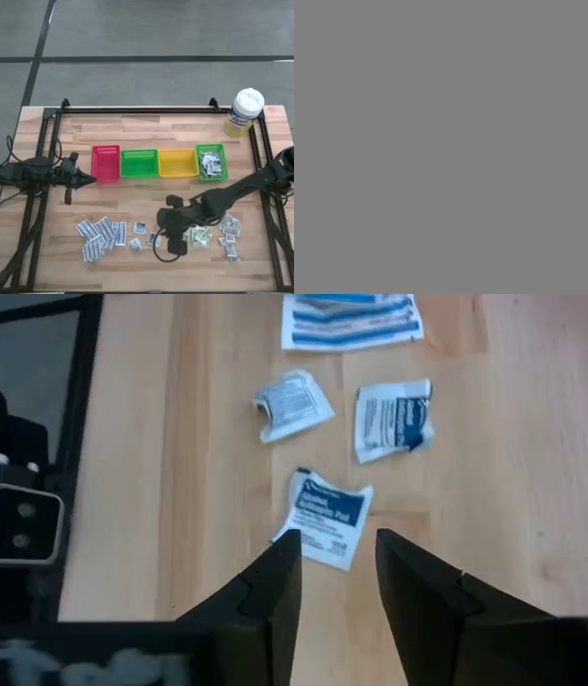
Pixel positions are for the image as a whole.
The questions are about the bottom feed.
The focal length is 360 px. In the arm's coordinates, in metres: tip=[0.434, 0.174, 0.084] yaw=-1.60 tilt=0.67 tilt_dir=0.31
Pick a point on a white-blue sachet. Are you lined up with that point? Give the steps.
White-blue sachet: at (322, 516)
Going straight down, the gripper lands at: (375, 563)
Gap right in the image ≈ -0.028 m
Gap up in the image ≈ 0.026 m
Image right, in the arm's axes = (cos(yaw), sin(yaw)) = (cos(-1.60), sin(-1.60)) = (-0.029, -1.000)
Image up, in the arm's axes = (-sin(yaw), cos(yaw)) = (1.000, -0.029)
Move = gap right * image right + gap up * image up = -0.028 * (-0.029, -1.000) + 0.026 * (1.000, -0.029) = (0.027, 0.027) m
New position = tip + move = (0.434, 0.174) + (0.027, 0.027) = (0.461, 0.201) m
Length of the move = sqrt(0.027^2 + 0.027^2) = 0.038 m
Lined up (within 0.02 m)? 0.038 >= 0.02, so no
